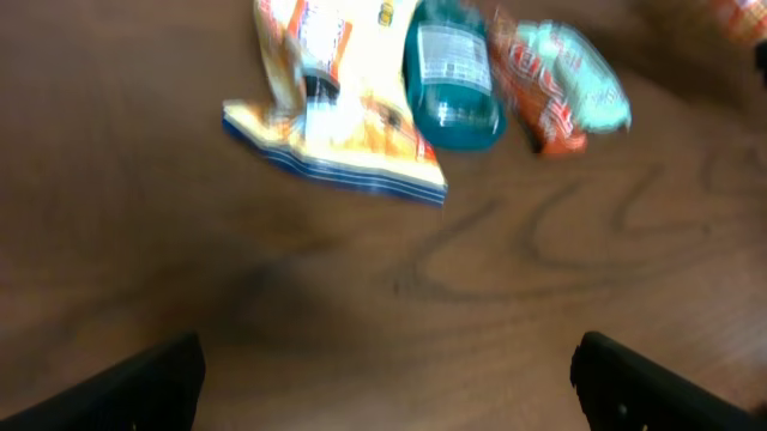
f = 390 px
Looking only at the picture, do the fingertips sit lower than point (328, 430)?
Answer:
no
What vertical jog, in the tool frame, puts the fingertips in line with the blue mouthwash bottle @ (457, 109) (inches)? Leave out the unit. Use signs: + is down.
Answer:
-0.7
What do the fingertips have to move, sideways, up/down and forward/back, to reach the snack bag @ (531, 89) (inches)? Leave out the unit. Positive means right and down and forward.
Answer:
+5.0, -0.9, +11.1
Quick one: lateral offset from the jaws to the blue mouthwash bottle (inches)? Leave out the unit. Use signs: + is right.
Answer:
+2.0
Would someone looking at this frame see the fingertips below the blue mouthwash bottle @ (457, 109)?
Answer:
yes
